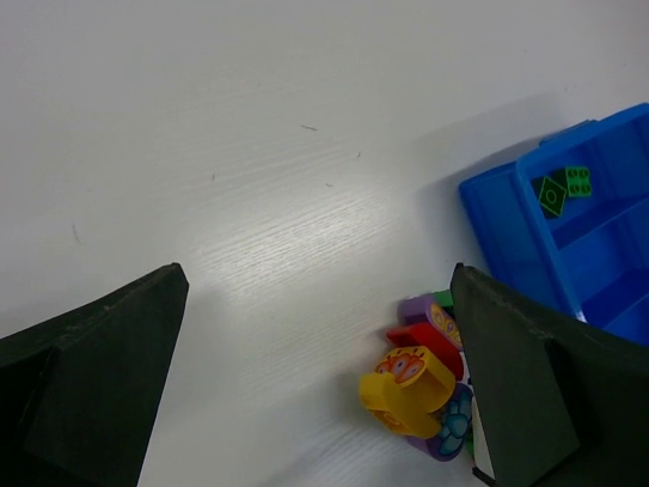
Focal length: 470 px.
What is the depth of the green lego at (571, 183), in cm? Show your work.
Real size ≈ 3.1 cm
Edges: (571, 166), (571, 196)
Size in the image = 196 - 166 = 30 px
Depth = focal length · real size / size in the image = 470 · 3.1 / 30 = 48.6 cm
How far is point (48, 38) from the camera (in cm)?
32.7
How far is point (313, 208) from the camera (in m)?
0.389
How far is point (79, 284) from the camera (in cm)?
31.5
